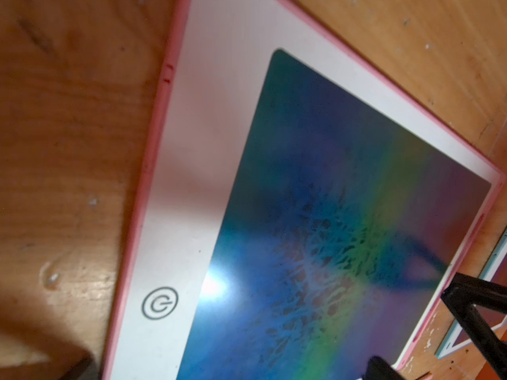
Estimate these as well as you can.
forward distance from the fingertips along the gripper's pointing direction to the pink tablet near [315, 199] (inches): 2
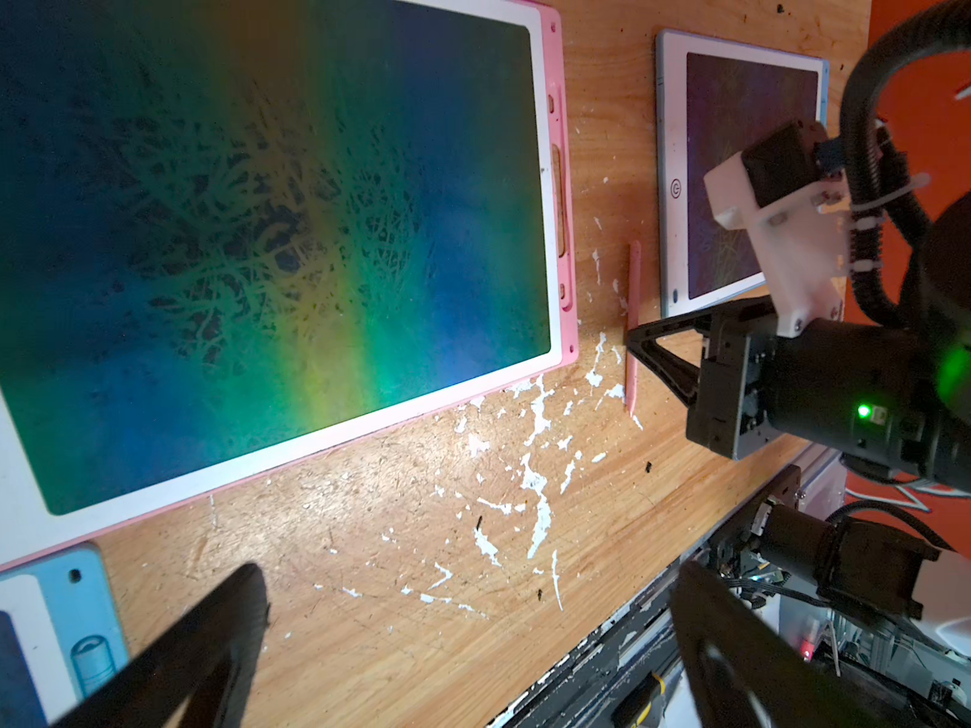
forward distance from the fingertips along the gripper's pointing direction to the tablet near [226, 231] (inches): 4
